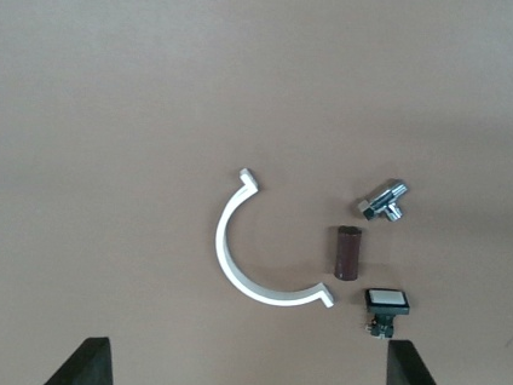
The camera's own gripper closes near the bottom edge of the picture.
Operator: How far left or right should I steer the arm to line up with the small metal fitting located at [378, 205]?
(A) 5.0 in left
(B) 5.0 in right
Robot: B
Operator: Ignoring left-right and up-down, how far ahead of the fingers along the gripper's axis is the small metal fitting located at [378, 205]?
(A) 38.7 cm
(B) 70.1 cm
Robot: A
